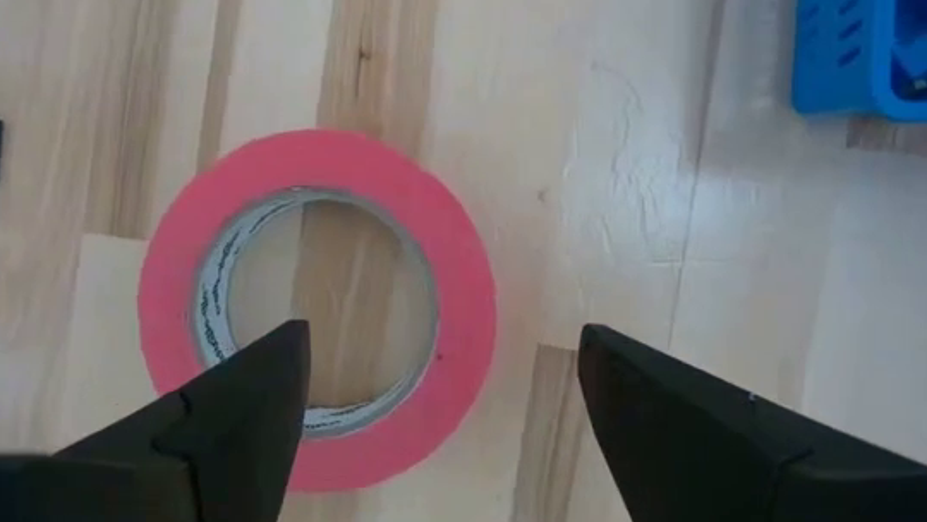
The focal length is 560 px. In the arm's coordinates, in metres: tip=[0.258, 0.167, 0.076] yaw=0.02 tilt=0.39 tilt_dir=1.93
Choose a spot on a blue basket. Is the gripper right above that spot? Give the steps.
Blue basket: pixel (867, 48)
Where the gripper would land: (458, 314)
Offset right in the image: about 0.096 m
Offset up in the image: about 0.066 m
Image right, in the arm's axes = (cos(yaw), sin(yaw)) = (cos(0.02), sin(0.02)) = (1.000, 0.020)
Image up, in the arm's axes = (-sin(yaw), cos(yaw)) = (-0.020, 1.000)
Move = offset right * image right + offset up * image up = 0.096 * (1.000, 0.020) + 0.066 * (-0.020, 1.000) = (0.095, 0.068) m
Target = tip + move = (0.258, 0.167) + (0.095, 0.068) = (0.353, 0.235) m
Distance to move = sqrt(0.095^2 + 0.068^2) = 0.117 m
Lined up (within 0.02 m)? 0.117 >= 0.02, so no
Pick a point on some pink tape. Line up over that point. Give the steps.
Pink tape: pixel (342, 162)
Where the gripper would land: (458, 314)
Offset right in the image: about -0.036 m
Offset up in the image: about 0.047 m
Image right, in the arm's axes = (cos(yaw), sin(yaw)) = (cos(0.02), sin(0.02)) = (1.000, 0.020)
Image up, in the arm's axes = (-sin(yaw), cos(yaw)) = (-0.020, 1.000)
Move = offset right * image right + offset up * image up = -0.036 * (1.000, 0.020) + 0.047 * (-0.020, 1.000) = (-0.037, 0.046) m
Target = tip + move = (0.258, 0.167) + (-0.037, 0.046) = (0.221, 0.213) m
Distance to move = sqrt((-0.037)^2 + 0.046^2) = 0.059 m
Lined up before the move (within 0.02 m)? 0.059 >= 0.02, so no
